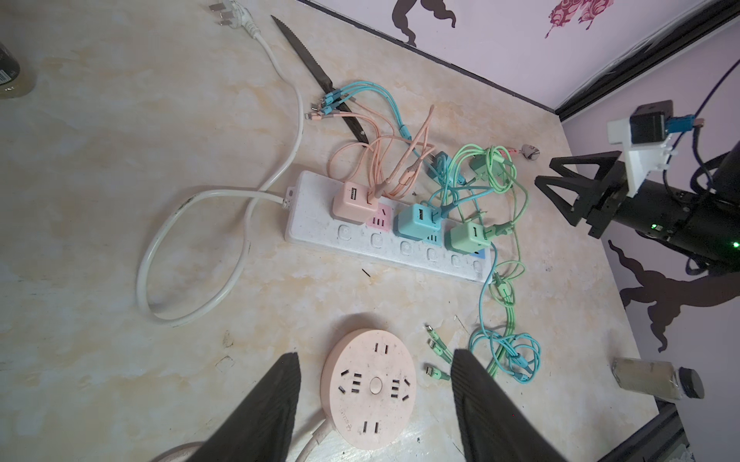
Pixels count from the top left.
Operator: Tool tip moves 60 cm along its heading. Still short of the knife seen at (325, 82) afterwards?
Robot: No.
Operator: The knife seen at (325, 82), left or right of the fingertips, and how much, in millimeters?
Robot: Left 70 mm.
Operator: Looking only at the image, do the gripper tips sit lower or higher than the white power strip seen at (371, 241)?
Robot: Lower.
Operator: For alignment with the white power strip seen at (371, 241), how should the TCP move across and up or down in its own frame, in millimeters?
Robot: Left 2 mm; down 72 mm.
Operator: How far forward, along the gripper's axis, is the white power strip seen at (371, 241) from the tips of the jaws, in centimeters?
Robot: 20.4 cm.
